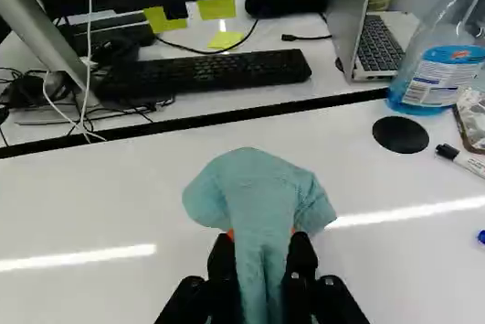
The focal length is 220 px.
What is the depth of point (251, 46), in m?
0.55
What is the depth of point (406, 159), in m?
0.34
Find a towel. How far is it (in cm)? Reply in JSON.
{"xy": [249, 191], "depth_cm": 14.7}
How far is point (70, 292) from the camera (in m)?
0.26
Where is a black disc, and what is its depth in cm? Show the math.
Location: (398, 134)
Opposite edges: (373, 135), (427, 135)
Span in the image = 427 - 373 = 54 px
Real span ≈ 9.0 cm
Distance = focal length × real span / span in the image = 220 × 9.0 / 54 = 36.7 cm
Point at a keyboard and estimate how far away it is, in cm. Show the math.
Location: (134, 80)
Opposite edges: (99, 83), (308, 65)
Span in the image = √((308 - 99)² + (83 - 65)²) = 210 px
Real span ≈ 42.8 cm
Distance = focal length × real span / span in the image = 220 × 42.8 / 210 = 44.8 cm
